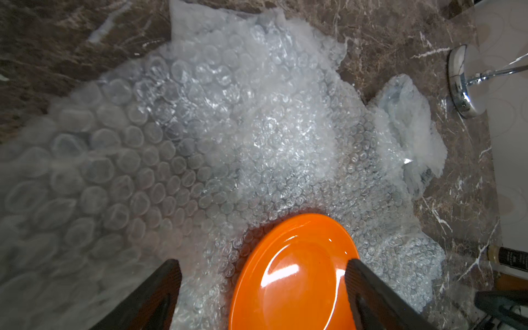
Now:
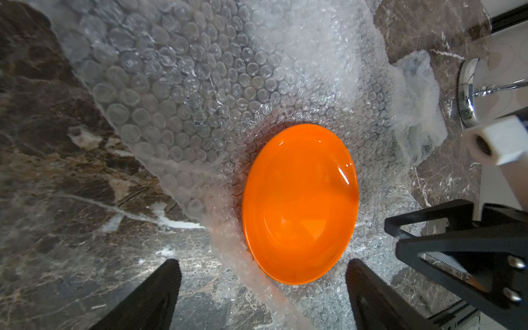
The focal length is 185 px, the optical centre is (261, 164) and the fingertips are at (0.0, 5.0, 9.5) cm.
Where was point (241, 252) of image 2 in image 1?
out of view
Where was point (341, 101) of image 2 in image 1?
[318, 183]
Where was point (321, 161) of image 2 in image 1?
[312, 248]
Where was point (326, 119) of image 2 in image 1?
[307, 204]
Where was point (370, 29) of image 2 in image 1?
[338, 86]
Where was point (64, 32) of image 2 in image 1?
out of view
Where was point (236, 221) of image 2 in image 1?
out of view
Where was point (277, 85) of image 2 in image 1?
[235, 206]
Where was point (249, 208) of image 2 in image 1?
out of view
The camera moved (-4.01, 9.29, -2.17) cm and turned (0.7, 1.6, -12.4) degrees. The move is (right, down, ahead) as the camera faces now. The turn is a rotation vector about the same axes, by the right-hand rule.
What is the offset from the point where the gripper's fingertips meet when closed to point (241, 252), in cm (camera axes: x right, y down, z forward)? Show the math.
Match in image 1: out of view, so can't triangulate
Depth by eye ≈ 17.5 cm
Right of the camera ≈ -1.9 cm
Down from the camera ≈ 7.7 cm
Offset = (right, down, depth) − fingertips = (-1.9, 7.7, 17.5) − (0.0, 5.0, 9.5) = (-1.9, 2.7, 8.0) cm
Between the fingers? no
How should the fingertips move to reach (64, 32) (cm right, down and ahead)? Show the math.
Match in image 1: out of view, so can't triangulate
Depth by eye ≈ 11.3 cm
Right of the camera ≈ -12.1 cm
Down from the camera ≈ -7.6 cm
Offset = (right, down, depth) − fingertips = (-12.1, -7.6, 11.3) − (0.0, 5.0, 9.5) = (-12.1, -12.6, 1.8) cm
Between the fingers? no
